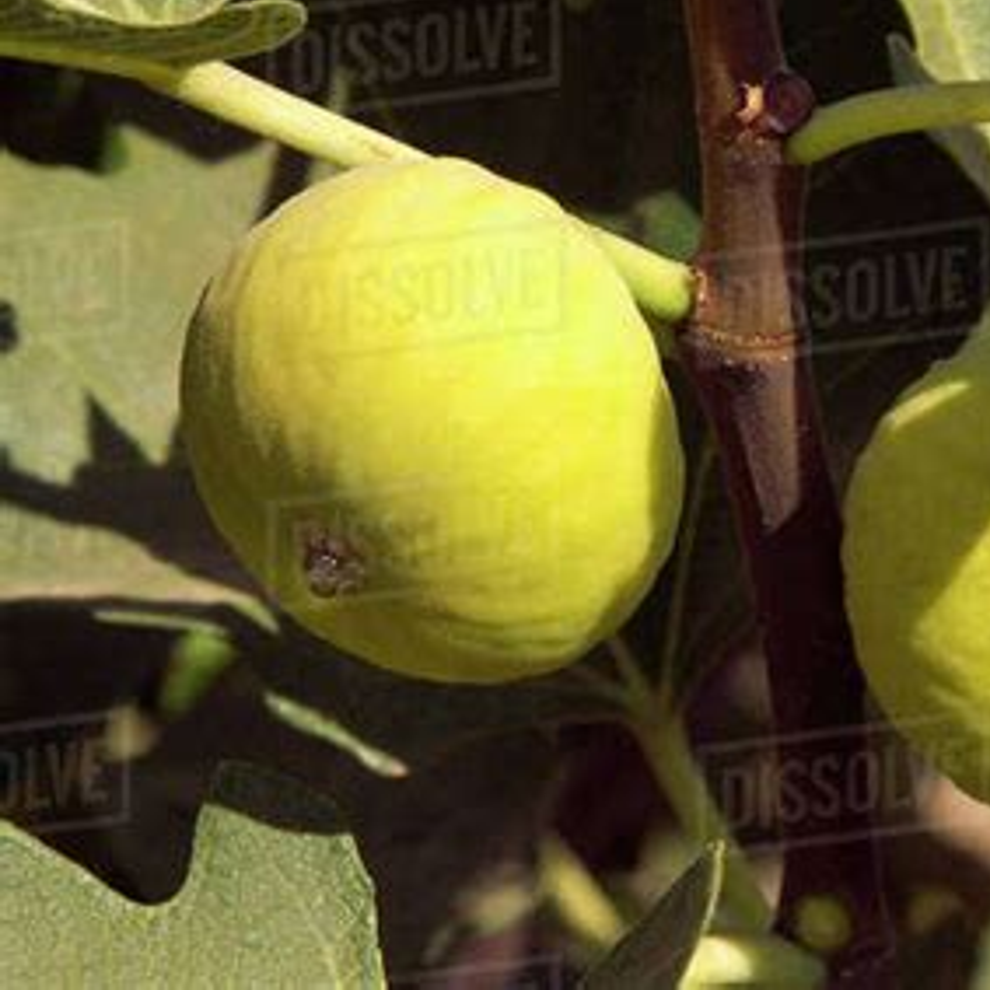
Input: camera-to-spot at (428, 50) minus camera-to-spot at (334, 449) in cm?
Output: ~12.9 cm.
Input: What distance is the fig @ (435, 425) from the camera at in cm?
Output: ~42.8 cm.
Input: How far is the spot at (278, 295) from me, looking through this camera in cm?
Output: ~43.6 cm.
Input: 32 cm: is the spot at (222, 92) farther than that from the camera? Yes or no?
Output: Yes.
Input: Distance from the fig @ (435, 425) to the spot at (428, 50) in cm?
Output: ~14.0 cm.
